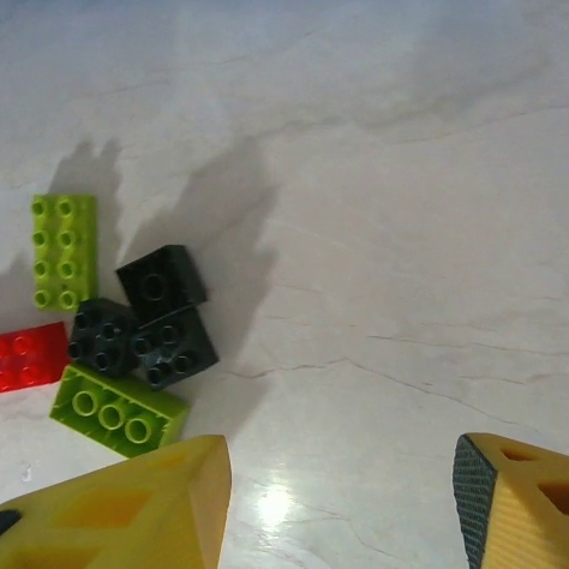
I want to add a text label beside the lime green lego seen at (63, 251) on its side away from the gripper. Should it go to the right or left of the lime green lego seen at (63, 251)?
left

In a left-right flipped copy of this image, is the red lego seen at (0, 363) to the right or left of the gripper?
right

